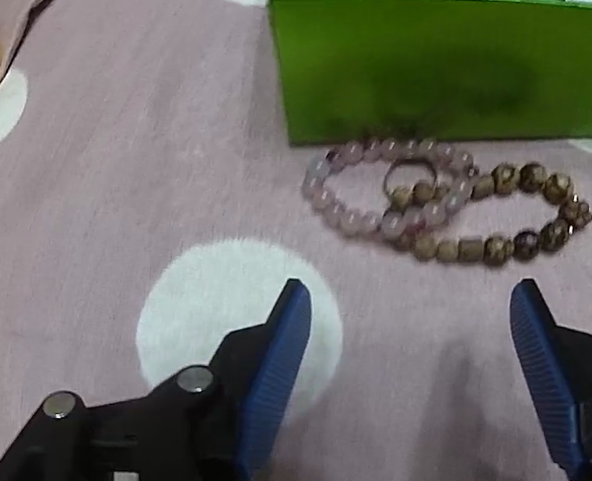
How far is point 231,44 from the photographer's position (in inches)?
8.78

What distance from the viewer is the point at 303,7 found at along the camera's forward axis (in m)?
0.129

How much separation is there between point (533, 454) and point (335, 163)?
128mm

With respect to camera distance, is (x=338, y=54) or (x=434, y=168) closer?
(x=338, y=54)

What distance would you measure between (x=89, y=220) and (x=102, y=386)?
67 millimetres

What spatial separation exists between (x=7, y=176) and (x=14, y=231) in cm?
3.2

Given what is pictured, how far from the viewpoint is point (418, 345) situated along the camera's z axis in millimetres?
153

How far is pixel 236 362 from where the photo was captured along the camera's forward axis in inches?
3.67

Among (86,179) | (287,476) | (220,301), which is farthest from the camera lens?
(86,179)

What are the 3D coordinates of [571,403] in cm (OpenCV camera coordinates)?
(4.5, 3.0, 7.0)

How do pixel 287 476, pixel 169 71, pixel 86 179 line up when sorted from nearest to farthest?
pixel 287 476, pixel 86 179, pixel 169 71

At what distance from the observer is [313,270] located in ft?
0.551

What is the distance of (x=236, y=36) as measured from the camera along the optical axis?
0.225 m

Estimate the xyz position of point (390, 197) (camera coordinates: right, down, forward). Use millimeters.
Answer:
(35, -16, 173)

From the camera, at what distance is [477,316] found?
154 millimetres

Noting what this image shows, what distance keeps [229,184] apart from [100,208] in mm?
56

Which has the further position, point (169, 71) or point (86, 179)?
point (169, 71)

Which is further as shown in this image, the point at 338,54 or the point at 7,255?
the point at 7,255

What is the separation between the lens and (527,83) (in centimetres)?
15.1

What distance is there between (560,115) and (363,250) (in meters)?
0.097

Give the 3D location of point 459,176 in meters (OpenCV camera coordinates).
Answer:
(0.062, -0.024, 0.172)

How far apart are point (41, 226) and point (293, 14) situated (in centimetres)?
13.7

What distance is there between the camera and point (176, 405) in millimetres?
79
